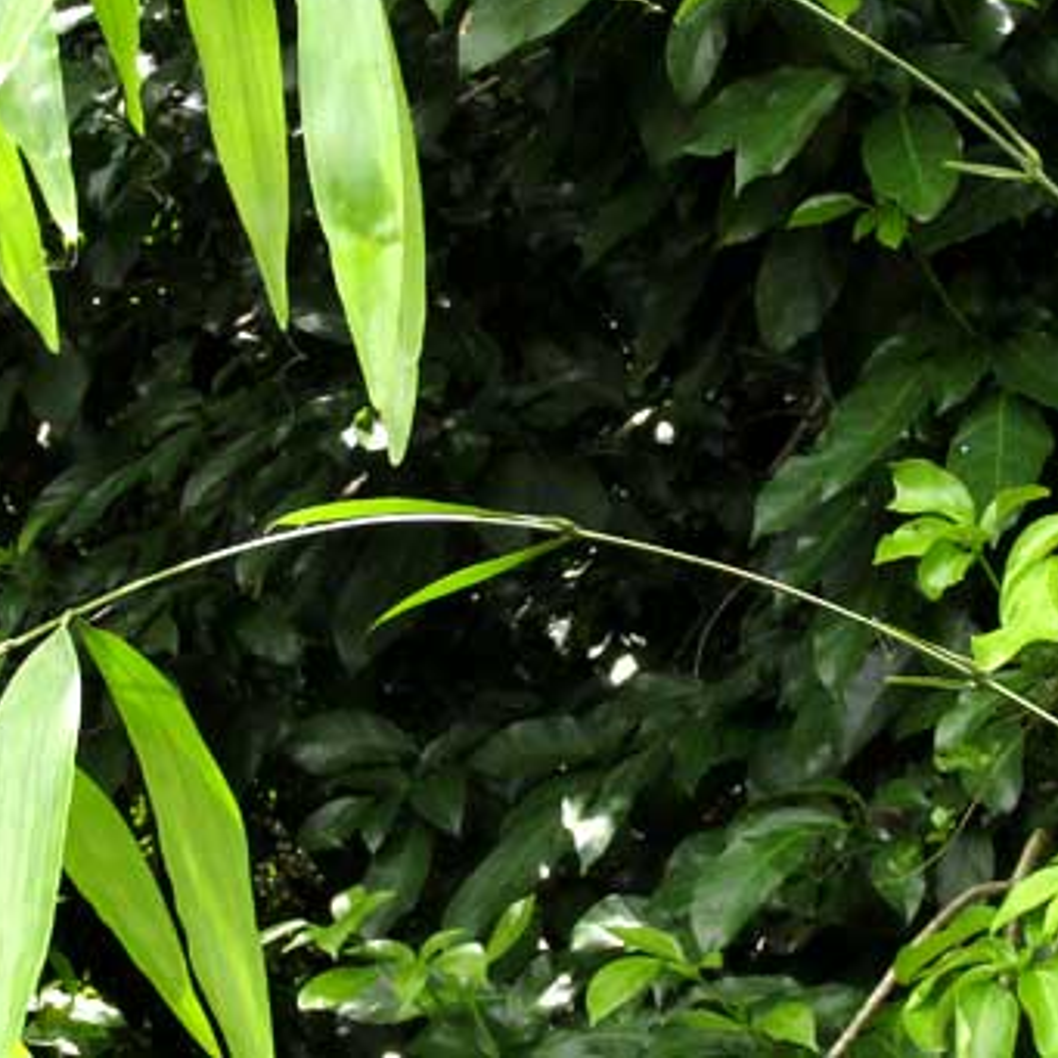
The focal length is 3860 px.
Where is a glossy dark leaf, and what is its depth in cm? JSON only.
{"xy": [848, 442], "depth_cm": 221.5}
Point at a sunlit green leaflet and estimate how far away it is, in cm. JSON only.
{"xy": [355, 128], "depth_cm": 128.3}
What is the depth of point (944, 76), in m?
2.25
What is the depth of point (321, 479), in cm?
252.3
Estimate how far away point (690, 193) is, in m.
2.43
